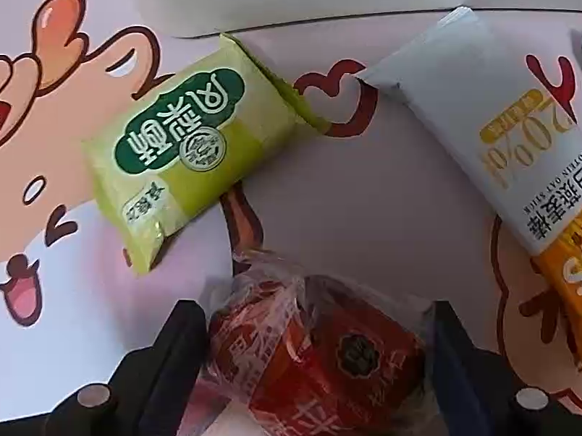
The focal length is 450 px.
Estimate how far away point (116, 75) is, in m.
0.151
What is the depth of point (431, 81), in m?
0.130
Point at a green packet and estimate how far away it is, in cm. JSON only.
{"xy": [163, 163], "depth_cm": 12.4}
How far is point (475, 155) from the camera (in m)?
0.125
